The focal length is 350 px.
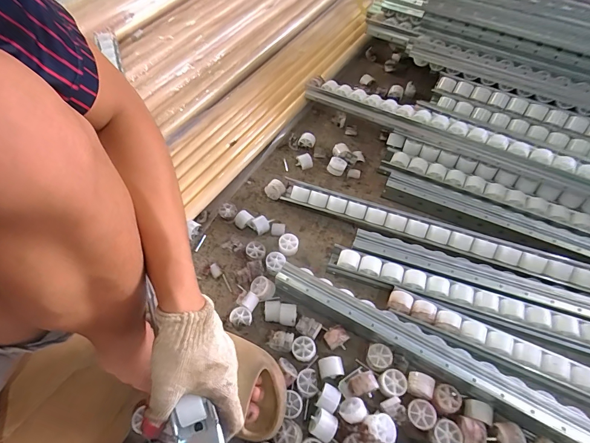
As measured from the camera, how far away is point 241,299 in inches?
22.13

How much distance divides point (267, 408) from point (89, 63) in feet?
1.44

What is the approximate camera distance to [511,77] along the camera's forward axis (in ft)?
2.44

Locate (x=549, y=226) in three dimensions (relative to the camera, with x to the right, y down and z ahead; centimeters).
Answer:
(43.8, 0.9, 65.4)

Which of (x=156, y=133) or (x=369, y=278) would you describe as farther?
(x=369, y=278)

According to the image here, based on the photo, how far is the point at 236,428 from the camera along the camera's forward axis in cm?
34.9

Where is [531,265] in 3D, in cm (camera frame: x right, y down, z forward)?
(36.9, 7.0, 59.0)

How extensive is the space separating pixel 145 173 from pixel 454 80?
708mm

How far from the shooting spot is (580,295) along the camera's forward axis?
0.58 meters

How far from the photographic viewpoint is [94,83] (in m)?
0.26

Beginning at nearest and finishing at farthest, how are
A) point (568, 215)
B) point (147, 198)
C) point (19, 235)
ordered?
point (19, 235) → point (147, 198) → point (568, 215)

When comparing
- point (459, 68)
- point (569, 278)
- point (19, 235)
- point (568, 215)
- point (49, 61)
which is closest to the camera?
point (19, 235)

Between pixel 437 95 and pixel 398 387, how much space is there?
608 mm

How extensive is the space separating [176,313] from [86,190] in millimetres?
145

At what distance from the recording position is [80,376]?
1.634ft

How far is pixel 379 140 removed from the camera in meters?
0.81

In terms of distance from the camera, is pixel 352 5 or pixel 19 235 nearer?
pixel 19 235

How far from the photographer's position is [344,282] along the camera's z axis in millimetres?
621

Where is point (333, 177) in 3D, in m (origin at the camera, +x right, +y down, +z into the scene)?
(0.079, -0.092, 0.747)

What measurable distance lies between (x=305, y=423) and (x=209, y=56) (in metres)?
0.83

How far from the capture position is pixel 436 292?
574 mm

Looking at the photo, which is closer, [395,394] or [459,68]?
[395,394]

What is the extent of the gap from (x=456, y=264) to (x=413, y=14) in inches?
23.85
